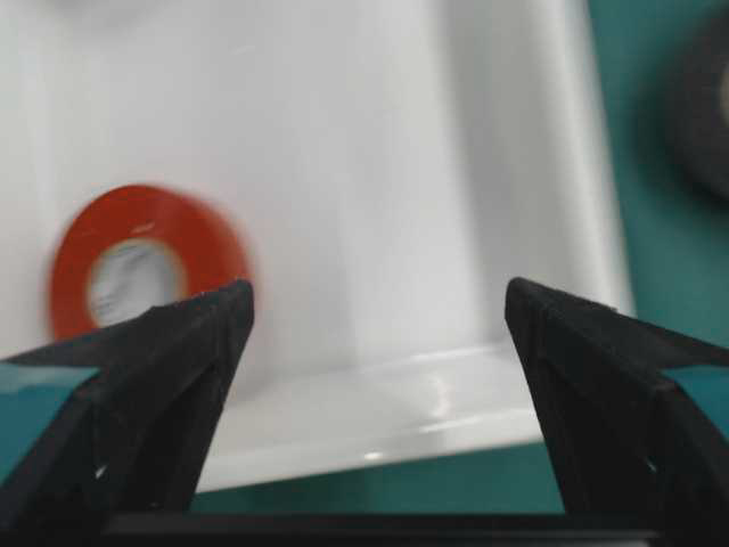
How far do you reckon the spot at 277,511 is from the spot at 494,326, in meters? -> They're about 0.102 meters apart.
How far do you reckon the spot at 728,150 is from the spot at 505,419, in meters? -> They're about 0.102 meters apart.
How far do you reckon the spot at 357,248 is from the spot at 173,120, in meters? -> They're about 0.087 meters apart.
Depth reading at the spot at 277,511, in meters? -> Its depth is about 0.259 meters.
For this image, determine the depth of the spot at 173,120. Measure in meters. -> Roughly 0.273 meters.
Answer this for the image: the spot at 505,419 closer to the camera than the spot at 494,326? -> yes
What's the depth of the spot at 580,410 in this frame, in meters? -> The depth is 0.132 meters.
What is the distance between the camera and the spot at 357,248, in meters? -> 0.252 meters, roughly.
